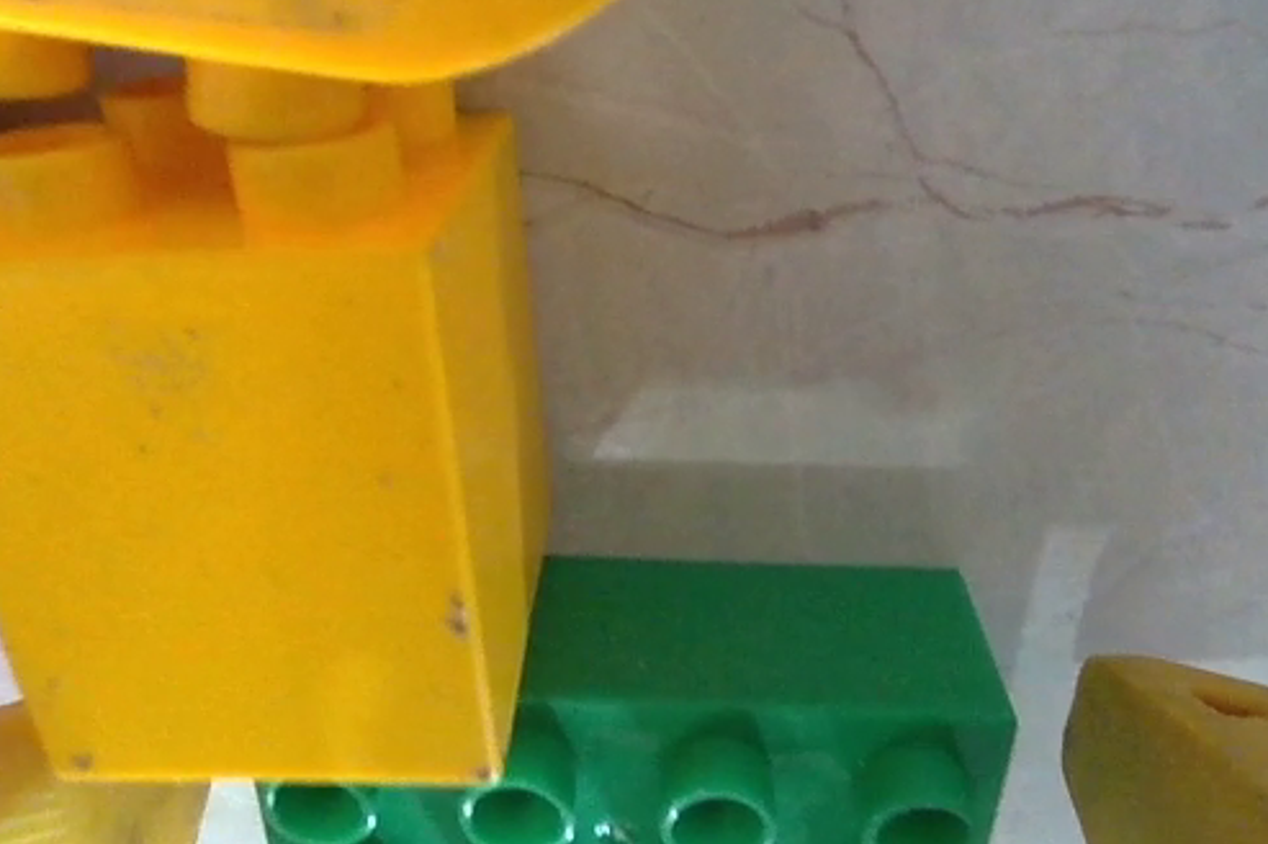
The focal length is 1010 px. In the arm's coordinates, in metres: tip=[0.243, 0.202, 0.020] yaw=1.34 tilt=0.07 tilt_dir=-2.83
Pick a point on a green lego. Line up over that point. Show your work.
Green lego: pixel (760, 760)
Spot straight below the gripper: (634, 719)
Error right in the picture ≈ 0.011 m
Error up in the picture ≈ 0.007 m (measured parallel to the ground, though from here the point appears below the landing spot)
Picture right, in the arm's axes = (cos(yaw), sin(yaw)) = (cos(1.34), sin(1.34)) = (0.229, 0.973)
Picture up, in the arm's axes = (-sin(yaw), cos(yaw)) = (-0.973, 0.229)
Move = error right × picture right + error up × picture up = 0.011 × (0.229, 0.973) + 0.007 × (-0.973, 0.229) = (-0.004, 0.012) m
Goal = tip + move = (0.243, 0.202) + (-0.004, 0.012) = (0.239, 0.214) m
Length of the move = √((-0.004)² + 0.012²) = 0.013 m
Lined up before the move (within 0.02 m)? 0.013 < 0.02, so yes
